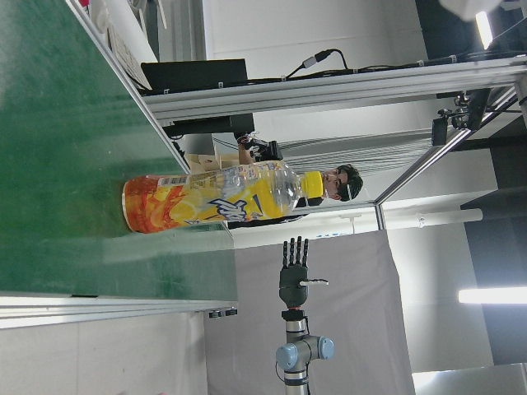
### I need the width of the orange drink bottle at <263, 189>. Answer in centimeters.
5.6

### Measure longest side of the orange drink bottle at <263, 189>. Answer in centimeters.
22.1

